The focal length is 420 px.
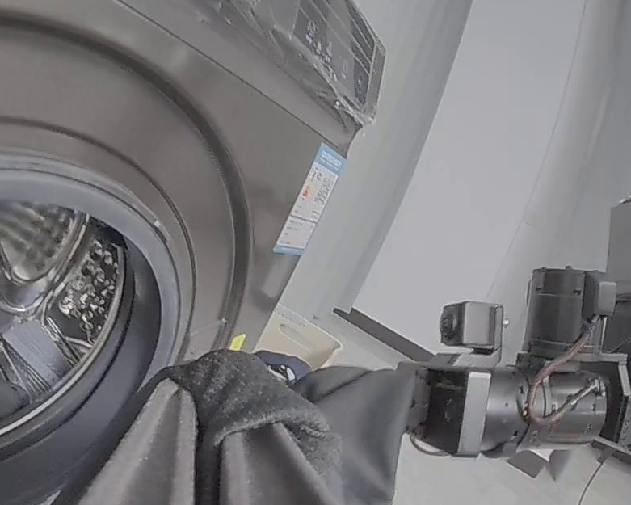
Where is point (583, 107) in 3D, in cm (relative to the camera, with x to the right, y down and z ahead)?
(166.1, -77.1, 231.8)

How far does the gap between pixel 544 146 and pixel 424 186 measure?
0.751m

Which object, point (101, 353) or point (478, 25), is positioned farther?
point (478, 25)

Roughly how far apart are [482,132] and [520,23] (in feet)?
2.491

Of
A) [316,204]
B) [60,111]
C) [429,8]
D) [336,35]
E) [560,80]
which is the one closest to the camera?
[60,111]

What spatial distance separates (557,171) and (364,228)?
1.219 meters

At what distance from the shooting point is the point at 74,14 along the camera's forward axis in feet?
0.475

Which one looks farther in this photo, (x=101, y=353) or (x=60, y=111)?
(x=101, y=353)

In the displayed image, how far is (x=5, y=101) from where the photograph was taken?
0.148m

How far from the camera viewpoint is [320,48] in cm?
30.3

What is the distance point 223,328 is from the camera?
15.79 inches

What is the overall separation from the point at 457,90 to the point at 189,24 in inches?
103.93

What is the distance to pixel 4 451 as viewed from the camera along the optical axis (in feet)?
1.037

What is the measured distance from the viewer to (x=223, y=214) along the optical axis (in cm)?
32.2

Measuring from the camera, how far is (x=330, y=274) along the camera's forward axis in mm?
2262

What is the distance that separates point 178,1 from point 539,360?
0.326 m

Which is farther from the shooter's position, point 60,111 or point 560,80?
point 560,80

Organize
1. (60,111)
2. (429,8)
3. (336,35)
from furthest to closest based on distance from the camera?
(429,8) → (336,35) → (60,111)

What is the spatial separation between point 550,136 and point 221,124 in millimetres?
2614

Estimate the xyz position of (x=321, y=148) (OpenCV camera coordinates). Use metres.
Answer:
(0.007, -0.095, 0.384)

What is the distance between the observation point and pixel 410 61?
6.304ft

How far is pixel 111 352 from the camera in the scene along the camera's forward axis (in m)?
0.363

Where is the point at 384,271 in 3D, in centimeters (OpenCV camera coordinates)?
(42.3, 11.9, 268.4)
